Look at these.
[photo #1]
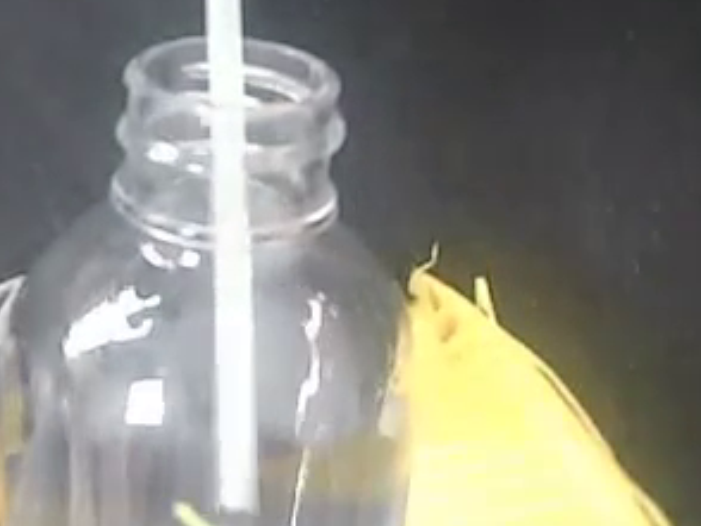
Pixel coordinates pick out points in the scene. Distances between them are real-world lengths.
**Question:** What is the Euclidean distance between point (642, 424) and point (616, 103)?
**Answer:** The real-world distance between point (642, 424) and point (616, 103) is approximately 2.2 inches.

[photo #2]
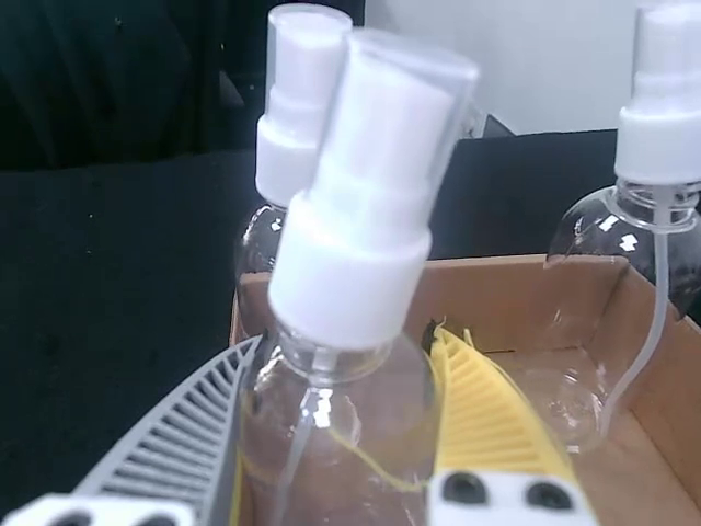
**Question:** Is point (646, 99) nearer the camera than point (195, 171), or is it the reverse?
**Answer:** Depth-wise, of point (646, 99) and point (195, 171), the nearer is point (646, 99).

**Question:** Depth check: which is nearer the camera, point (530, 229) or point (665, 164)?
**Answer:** Between point (530, 229) and point (665, 164), the one that comes first in depth is point (665, 164).

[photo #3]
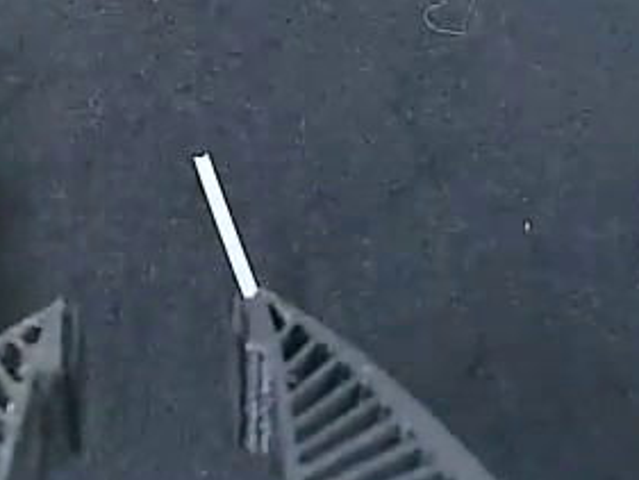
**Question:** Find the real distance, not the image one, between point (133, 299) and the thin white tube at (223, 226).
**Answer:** As the crow flies, point (133, 299) to the thin white tube at (223, 226) is 1.0 inches.

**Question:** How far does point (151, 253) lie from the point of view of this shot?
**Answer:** Point (151, 253) is at a depth of 9.0 inches.

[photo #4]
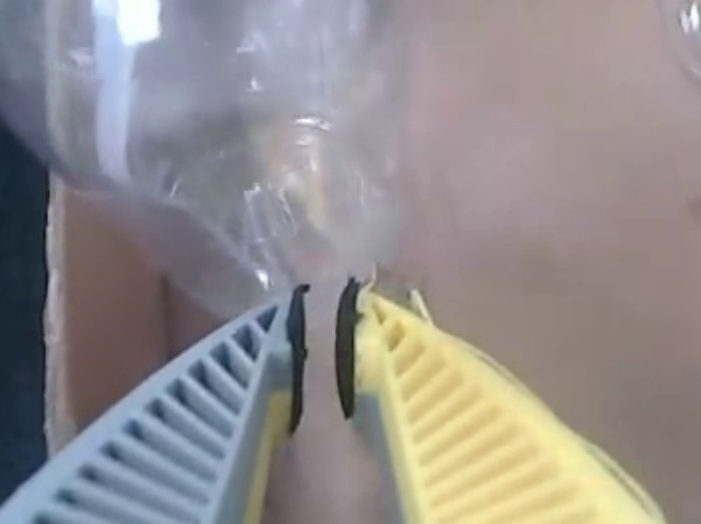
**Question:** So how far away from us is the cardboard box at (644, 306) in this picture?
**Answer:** Measured from the camera, the cardboard box at (644, 306) is 6.8 inches away.

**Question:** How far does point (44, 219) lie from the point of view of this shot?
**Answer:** In camera coordinates, point (44, 219) has a depth of 7.0 inches.

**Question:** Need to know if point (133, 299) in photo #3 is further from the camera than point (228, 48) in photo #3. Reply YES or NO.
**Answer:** NO.

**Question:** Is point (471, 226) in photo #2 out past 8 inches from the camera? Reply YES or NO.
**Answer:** YES.

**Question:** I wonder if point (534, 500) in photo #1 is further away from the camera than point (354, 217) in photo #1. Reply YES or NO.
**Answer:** NO.

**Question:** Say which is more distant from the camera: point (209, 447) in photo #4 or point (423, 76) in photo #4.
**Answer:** Of the two, point (209, 447) in photo #4 and point (423, 76) in photo #4, the farther is point (423, 76) in photo #4.

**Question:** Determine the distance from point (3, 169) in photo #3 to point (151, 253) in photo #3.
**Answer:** Point (151, 253) in photo #3 lies at a distance from point (3, 169) in photo #3 of about 1.7 inches.

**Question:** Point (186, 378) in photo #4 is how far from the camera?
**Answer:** Looking through the camera, point (186, 378) in photo #4 is about 4.3 inches away.

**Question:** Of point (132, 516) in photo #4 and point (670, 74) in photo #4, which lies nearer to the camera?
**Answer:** In the comparison between point (132, 516) in photo #4 and point (670, 74) in photo #4, the closer to the camera is point (132, 516) in photo #4.

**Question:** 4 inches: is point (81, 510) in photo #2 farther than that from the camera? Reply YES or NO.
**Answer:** NO.

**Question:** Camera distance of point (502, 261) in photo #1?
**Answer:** Looking through the camera, point (502, 261) in photo #1 is about 7.3 inches away.

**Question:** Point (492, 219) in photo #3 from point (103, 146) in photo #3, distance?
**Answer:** The segment joining point (492, 219) in photo #3 and point (103, 146) in photo #3 has a length of 3.6 inches.

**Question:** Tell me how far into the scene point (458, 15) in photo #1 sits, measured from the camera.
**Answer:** Point (458, 15) in photo #1 has a depth from the camera of 6.7 inches.

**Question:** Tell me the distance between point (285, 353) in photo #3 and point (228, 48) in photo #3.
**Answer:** Point (285, 353) in photo #3 and point (228, 48) in photo #3 sit about 6.0 inches from each other.

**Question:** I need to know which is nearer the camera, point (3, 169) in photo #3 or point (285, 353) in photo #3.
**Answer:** Measured from the camera, the closer of point (3, 169) in photo #3 and point (285, 353) in photo #3 is point (285, 353) in photo #3.

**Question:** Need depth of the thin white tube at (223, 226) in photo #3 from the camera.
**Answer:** The thin white tube at (223, 226) in photo #3 has a depth from the camera of 9.1 inches.

